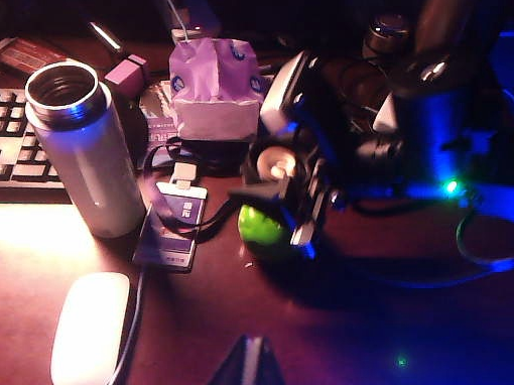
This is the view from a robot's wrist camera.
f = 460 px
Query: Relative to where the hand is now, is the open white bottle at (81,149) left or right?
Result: The answer is left.
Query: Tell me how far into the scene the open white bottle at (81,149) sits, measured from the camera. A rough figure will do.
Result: 39 centimeters, roughly.
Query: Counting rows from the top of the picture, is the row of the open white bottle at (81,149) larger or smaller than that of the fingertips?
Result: The row number is smaller for the open white bottle at (81,149).
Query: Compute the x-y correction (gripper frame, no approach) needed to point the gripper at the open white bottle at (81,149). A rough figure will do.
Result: It's 18 centimeters left and 10 centimeters down.
